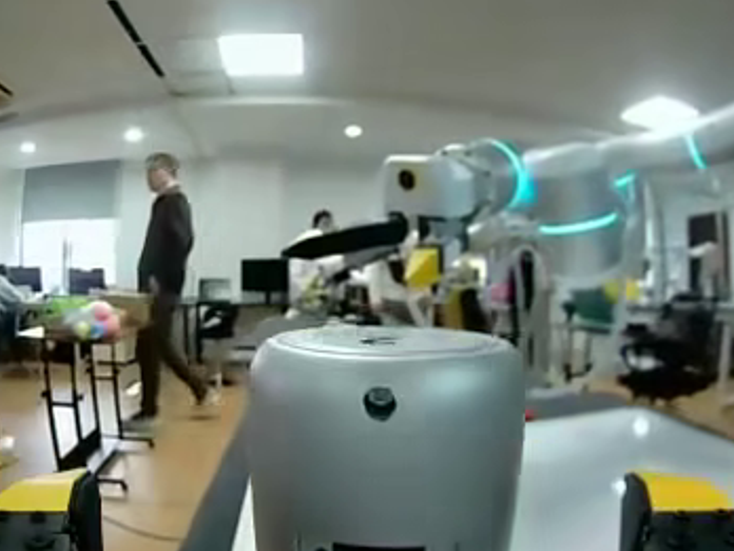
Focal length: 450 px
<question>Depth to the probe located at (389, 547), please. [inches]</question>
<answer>2.3 inches</answer>
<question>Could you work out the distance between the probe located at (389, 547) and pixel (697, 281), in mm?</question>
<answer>5251 millimetres</answer>
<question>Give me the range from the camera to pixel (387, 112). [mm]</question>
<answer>4102 millimetres</answer>
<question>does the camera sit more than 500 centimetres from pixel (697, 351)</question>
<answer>nope</answer>
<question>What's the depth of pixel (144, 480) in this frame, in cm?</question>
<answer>187.9 centimetres</answer>
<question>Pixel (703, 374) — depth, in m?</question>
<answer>2.071 metres</answer>
